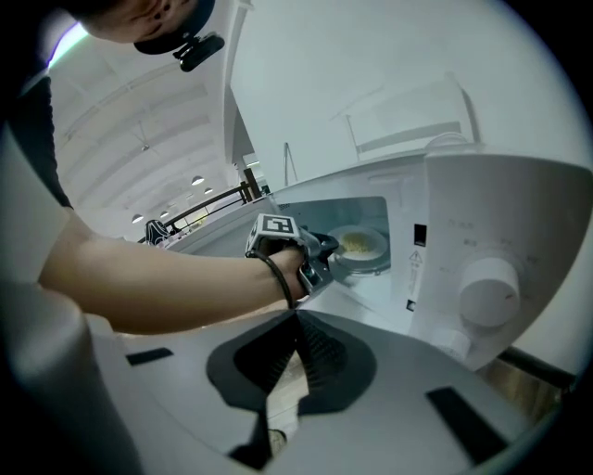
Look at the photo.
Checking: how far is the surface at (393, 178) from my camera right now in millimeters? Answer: about 97 mm
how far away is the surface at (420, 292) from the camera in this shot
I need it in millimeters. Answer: about 113 mm
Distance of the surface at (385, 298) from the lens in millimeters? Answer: about 213 mm
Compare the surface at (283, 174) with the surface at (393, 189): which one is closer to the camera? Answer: the surface at (393, 189)
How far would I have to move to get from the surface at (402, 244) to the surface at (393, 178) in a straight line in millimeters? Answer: about 63 mm
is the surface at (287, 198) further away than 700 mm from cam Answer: no
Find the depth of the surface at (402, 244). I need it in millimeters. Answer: about 116 mm
